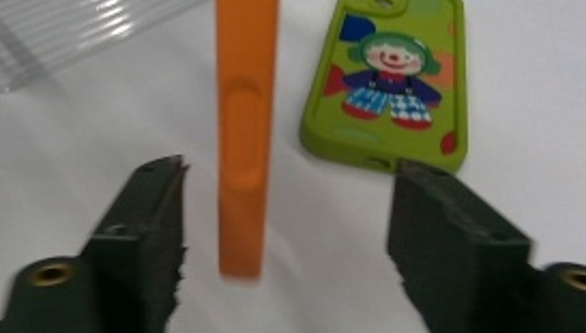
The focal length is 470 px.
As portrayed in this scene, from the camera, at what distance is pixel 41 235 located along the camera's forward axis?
0.188 metres

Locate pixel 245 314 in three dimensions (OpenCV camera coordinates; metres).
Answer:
(-0.018, 0.055, 0.174)

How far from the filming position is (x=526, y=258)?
0.245 ft

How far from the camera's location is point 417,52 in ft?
0.865

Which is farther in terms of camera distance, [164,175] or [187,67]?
[187,67]

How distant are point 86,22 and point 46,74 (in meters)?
0.050

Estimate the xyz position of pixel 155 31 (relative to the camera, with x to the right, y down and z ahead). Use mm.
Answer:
(-86, -85, 282)

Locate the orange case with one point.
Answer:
[250, 61]

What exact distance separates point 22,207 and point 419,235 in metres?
0.178

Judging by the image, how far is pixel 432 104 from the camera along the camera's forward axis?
0.237 meters

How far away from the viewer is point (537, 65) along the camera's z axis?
0.920 ft

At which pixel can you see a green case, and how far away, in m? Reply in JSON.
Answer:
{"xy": [383, 78], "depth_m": 0.248}

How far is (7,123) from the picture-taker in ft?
0.742

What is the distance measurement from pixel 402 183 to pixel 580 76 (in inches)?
9.06

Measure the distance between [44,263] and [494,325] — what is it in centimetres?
7.0

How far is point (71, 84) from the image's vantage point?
0.247 m

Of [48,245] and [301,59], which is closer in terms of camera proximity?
[48,245]

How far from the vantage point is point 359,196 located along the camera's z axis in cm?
21.2

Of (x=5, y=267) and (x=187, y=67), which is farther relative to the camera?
(x=187, y=67)
